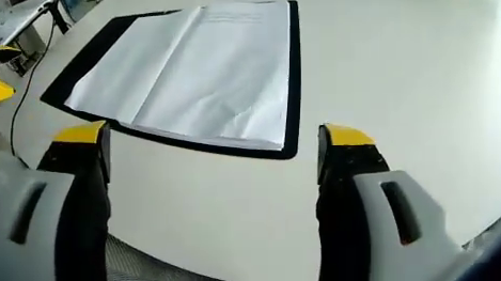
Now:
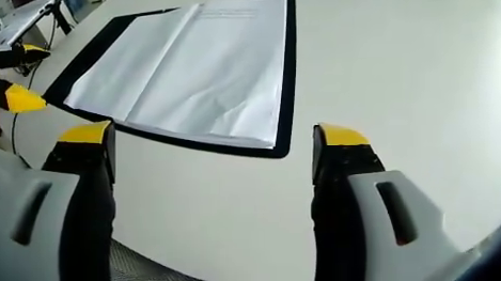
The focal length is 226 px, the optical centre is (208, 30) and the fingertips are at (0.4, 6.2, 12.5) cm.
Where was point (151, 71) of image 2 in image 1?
[156, 73]
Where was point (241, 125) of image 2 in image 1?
[252, 128]
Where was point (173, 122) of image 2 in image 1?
[182, 125]
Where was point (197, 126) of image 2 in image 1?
[207, 129]
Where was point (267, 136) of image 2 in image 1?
[276, 138]
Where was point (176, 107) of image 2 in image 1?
[185, 110]
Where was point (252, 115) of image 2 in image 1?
[262, 118]
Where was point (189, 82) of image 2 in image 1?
[196, 86]
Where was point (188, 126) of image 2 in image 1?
[198, 129]
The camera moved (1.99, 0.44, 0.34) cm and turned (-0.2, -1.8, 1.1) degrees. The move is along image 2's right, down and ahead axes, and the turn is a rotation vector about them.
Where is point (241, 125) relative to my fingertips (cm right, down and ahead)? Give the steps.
Match in image 1: (252, 128)
Lens distortion: too large to triangulate
Estimated depth ≈ 20.9 cm
Right of the camera ≈ 3.3 cm
Down from the camera ≈ 9.5 cm
Offset = (right, down, depth) − fingertips = (3.3, 9.5, 20.9) − (0.4, 6.2, 12.5) = (2.9, 3.3, 8.4) cm
Between the fingers? no
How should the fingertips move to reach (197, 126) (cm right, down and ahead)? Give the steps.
Match in image 1: (207, 129)
Lens distortion: too large to triangulate
Estimated depth ≈ 22.7 cm
Right of the camera ≈ -1.3 cm
Down from the camera ≈ 10.3 cm
Offset = (right, down, depth) − fingertips = (-1.3, 10.3, 22.7) − (0.4, 6.2, 12.5) = (-1.7, 4.1, 10.2) cm
Between the fingers? no
